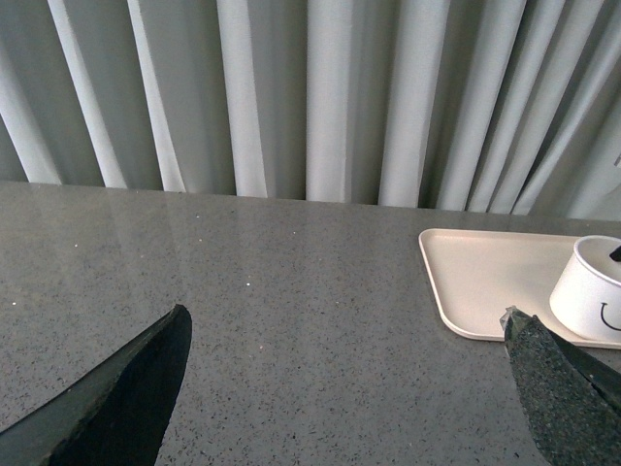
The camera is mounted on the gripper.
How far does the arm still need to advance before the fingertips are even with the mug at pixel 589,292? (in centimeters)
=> 24
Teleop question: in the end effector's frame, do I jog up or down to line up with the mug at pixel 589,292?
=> down
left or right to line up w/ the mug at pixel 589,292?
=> right
